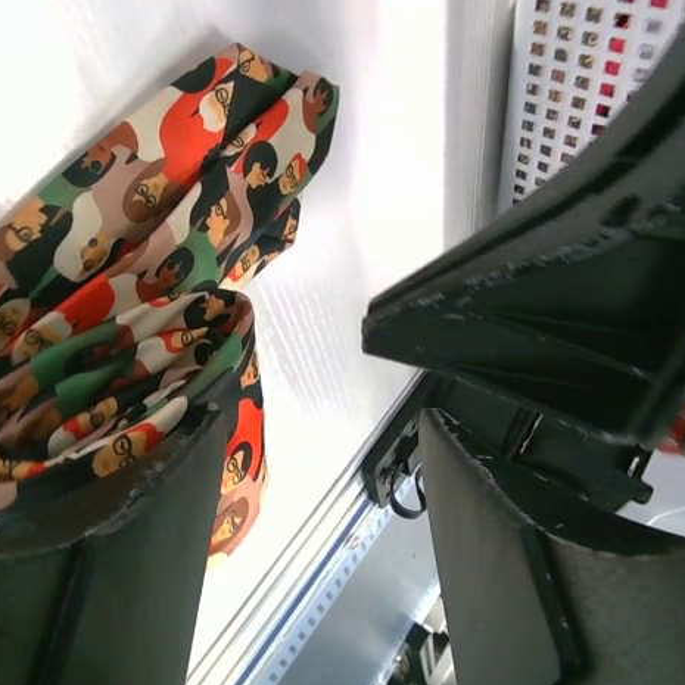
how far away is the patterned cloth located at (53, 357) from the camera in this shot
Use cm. 14.4 cm
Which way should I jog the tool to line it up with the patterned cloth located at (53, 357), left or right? left
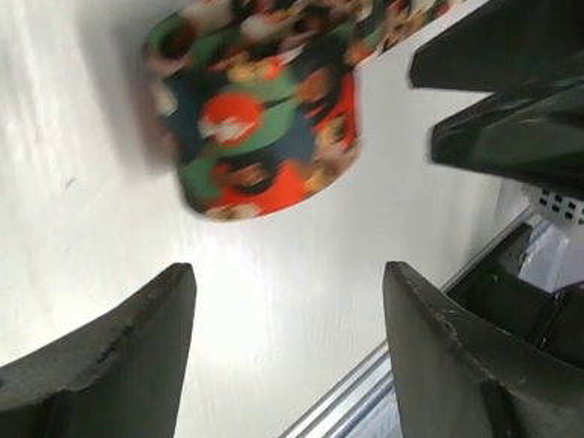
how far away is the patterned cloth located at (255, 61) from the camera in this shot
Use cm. 18.0 cm
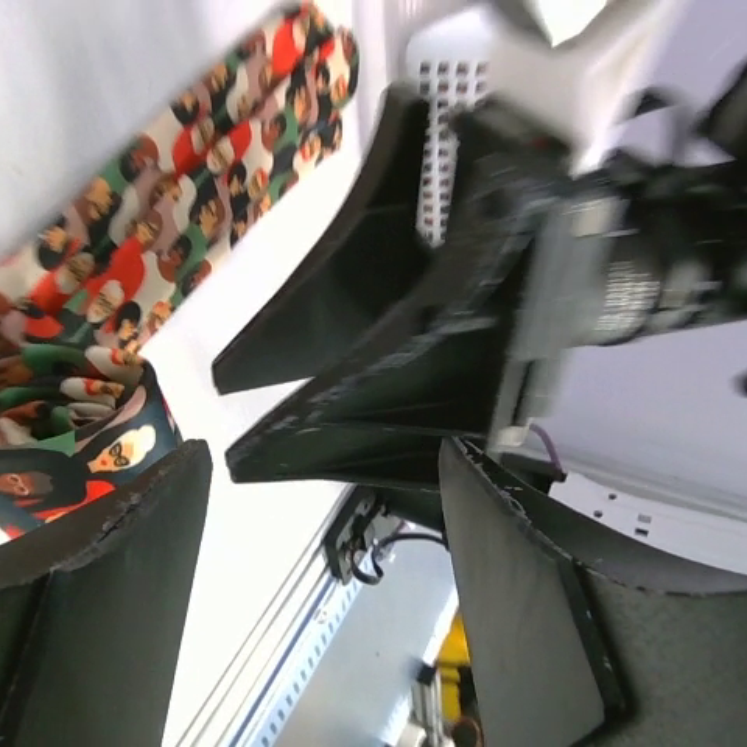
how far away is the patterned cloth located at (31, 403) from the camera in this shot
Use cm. 19.4 cm
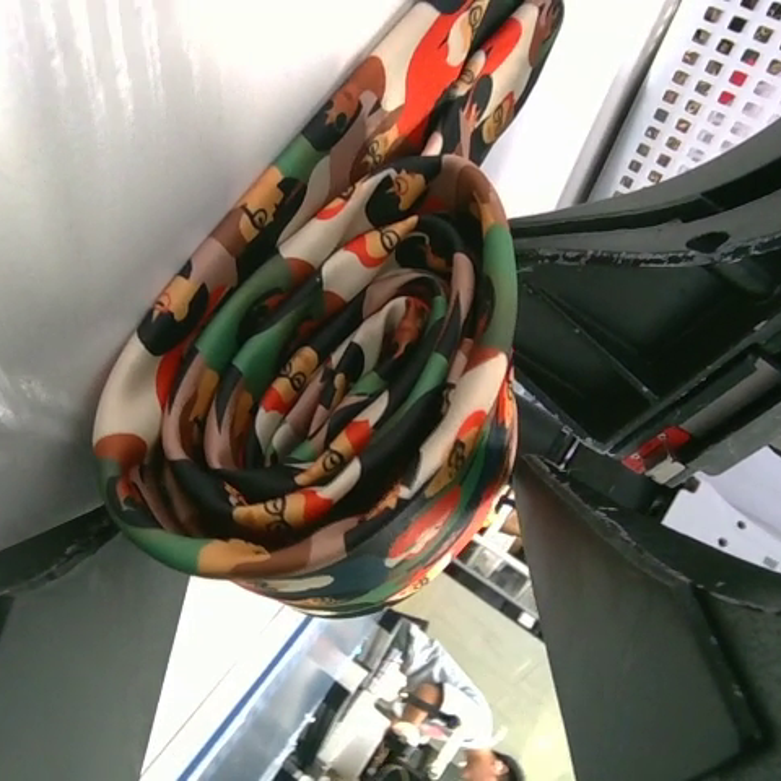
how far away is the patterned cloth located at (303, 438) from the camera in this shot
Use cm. 11.6 cm
